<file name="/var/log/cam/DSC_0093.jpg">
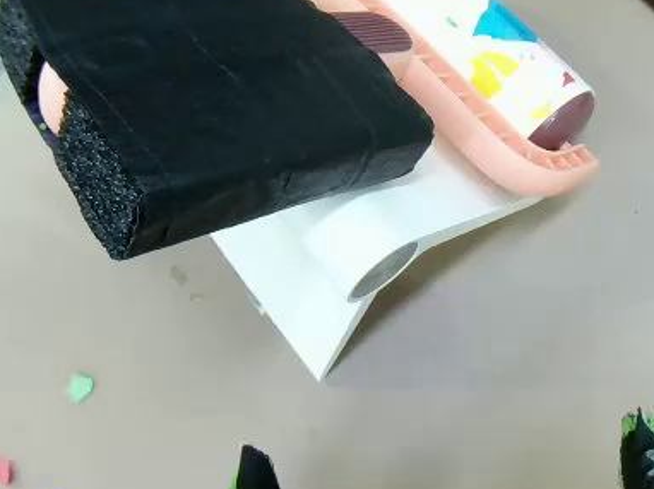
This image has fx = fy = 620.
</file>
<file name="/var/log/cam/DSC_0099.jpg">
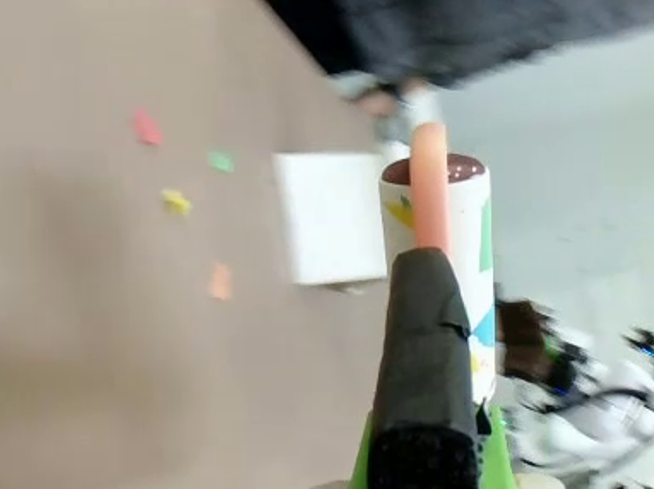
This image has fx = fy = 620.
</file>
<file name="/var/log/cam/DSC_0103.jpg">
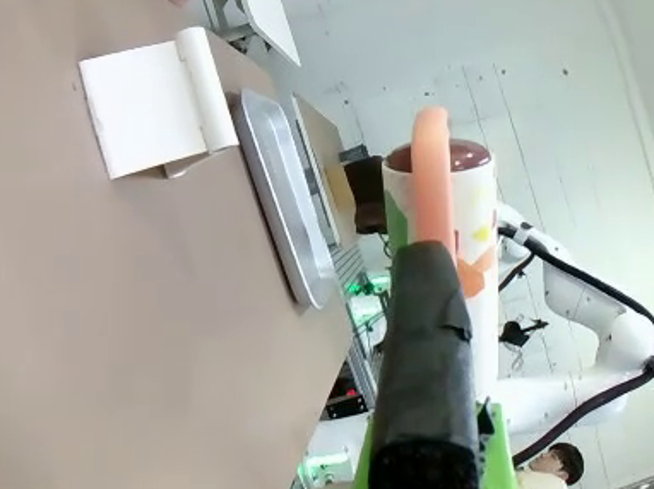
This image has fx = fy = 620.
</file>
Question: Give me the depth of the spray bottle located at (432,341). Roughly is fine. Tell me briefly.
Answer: Roughly 5 in.

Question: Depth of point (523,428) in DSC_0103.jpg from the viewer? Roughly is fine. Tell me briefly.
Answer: 41 in from the camera.

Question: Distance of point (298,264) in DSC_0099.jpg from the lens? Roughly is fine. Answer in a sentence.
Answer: It's roughly 18 in from the lens.

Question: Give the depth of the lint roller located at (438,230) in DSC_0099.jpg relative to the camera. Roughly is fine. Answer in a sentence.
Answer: That's 7 in.

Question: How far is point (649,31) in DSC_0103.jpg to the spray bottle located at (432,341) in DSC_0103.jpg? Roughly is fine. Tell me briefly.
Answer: Roughly 154 in.

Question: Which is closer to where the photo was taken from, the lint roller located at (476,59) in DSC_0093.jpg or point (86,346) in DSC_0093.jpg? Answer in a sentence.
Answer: That would be the lint roller located at (476,59) in DSC_0093.jpg.

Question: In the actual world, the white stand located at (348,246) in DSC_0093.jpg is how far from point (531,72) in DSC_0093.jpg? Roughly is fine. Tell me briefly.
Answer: 3 in or so.

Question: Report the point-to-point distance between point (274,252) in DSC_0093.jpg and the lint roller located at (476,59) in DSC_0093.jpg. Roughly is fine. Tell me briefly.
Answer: About 4 in apart.

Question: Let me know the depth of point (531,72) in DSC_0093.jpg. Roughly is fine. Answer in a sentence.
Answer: I'd say 7 in.

